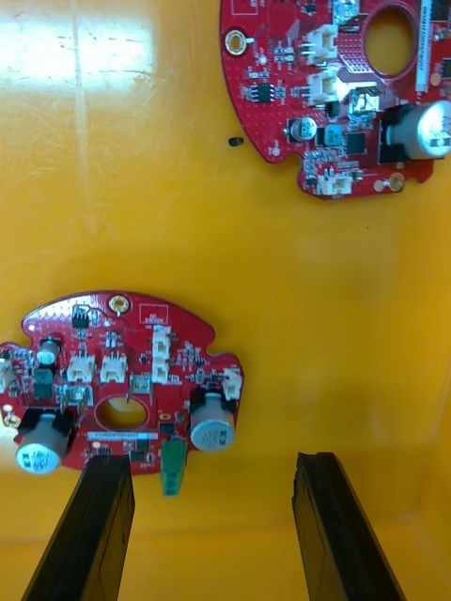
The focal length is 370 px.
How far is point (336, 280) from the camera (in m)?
0.143
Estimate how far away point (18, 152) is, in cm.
11.9
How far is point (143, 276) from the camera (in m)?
0.136
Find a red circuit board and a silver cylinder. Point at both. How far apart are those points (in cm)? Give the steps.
Red circuit board: at (132, 329), depth ≈ 13.3 cm
Silver cylinder: at (425, 130), depth ≈ 10.6 cm
Gap in the image plane ≈ 10.9 cm
Depth gap = 13.3 - 10.6 = 2.7 cm
Straight-line distance = sqrt(gap in the image plane^2 + depth gap^2) = sqrt(10.9^2 + 2.7^2) = 11.2 cm
